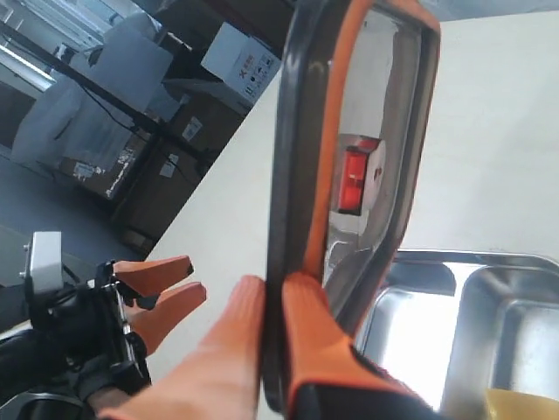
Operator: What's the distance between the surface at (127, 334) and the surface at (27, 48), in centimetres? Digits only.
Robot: 131.1
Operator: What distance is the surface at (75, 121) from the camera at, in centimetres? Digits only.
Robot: 188.2
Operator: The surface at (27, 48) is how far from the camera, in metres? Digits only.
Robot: 1.358
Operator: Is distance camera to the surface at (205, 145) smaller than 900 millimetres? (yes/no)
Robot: No.
